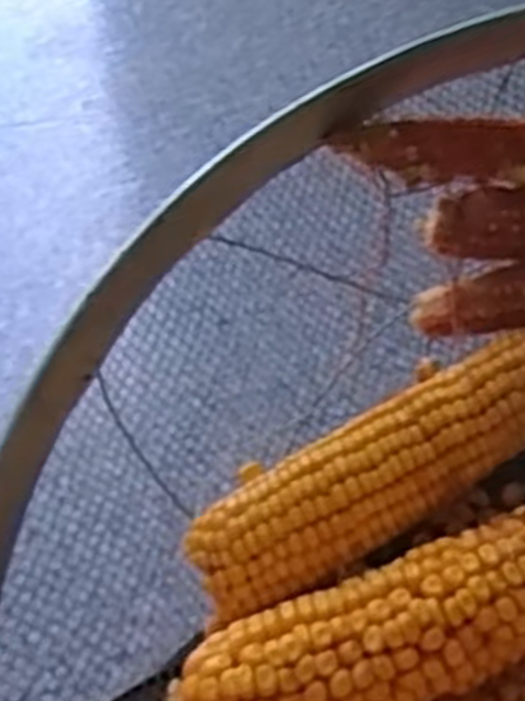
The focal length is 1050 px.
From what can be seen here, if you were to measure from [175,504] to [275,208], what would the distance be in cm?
14.4

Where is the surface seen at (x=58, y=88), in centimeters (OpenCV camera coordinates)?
(-24.9, -31.9, 127.7)

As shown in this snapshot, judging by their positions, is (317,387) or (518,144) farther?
(317,387)

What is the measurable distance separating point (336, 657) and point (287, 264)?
0.572ft

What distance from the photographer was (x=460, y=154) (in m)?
0.44

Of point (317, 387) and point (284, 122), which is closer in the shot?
point (284, 122)

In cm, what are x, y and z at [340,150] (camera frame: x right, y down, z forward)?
(3.4, -8.7, 45.5)

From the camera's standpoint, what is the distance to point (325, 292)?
0.49 metres

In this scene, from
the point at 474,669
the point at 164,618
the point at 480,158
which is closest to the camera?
the point at 474,669

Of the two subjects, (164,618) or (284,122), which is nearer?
(284,122)

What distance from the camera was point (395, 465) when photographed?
1.378 ft

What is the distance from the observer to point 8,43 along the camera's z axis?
4.426 feet

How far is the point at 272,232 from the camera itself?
473 mm

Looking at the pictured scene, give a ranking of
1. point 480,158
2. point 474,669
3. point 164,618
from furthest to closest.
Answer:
point 164,618 → point 480,158 → point 474,669

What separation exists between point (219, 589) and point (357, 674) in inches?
2.66

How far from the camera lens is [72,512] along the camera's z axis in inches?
19.14

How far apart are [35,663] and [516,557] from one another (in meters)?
0.22

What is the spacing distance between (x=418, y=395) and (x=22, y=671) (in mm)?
207

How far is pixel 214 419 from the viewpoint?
1.638ft

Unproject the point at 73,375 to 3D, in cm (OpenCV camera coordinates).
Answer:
(-7.5, 0.9, 43.0)

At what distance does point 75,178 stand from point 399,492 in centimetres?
84.0

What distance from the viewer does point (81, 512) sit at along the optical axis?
489 mm

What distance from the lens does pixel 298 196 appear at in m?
0.47
